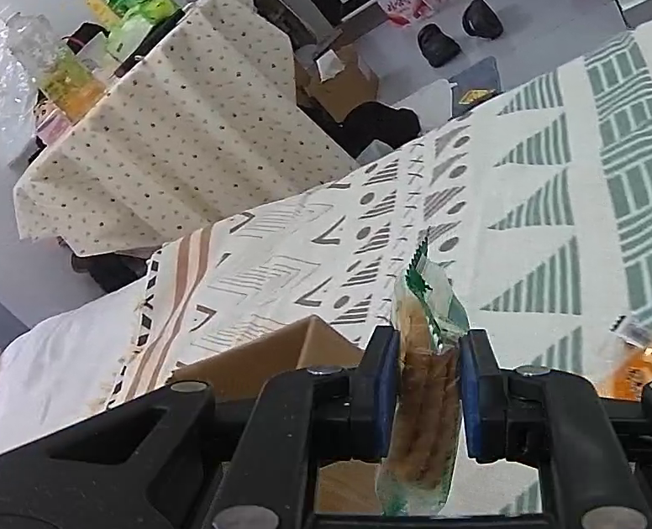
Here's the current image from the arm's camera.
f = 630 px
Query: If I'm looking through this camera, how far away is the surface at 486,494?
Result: Depth: 30.3 centimeters.
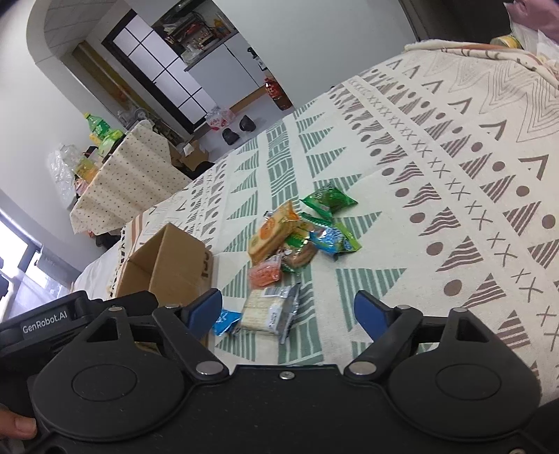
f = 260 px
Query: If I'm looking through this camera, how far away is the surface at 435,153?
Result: Depth: 28.6 centimeters.
